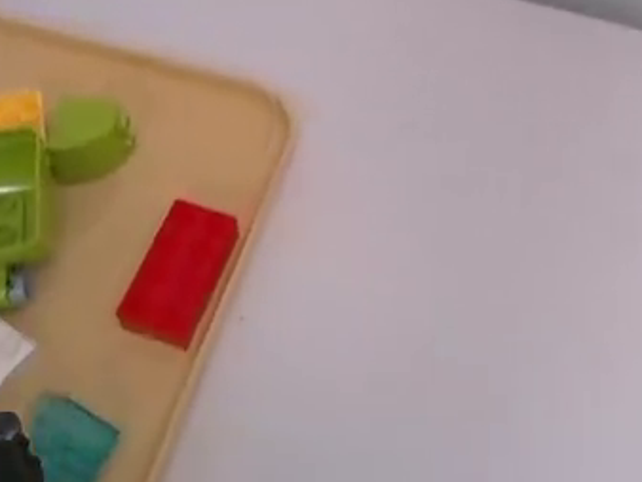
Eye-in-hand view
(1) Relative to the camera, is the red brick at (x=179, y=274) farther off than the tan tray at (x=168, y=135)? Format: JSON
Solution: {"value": false}
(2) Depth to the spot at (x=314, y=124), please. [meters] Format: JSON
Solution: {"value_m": 0.412}
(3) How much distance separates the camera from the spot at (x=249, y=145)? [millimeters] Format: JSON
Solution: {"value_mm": 401}
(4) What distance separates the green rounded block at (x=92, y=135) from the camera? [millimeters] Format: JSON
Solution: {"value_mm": 366}
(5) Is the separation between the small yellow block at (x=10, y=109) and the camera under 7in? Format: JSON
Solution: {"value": false}
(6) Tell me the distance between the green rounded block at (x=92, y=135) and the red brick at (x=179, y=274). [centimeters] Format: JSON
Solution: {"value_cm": 8.4}
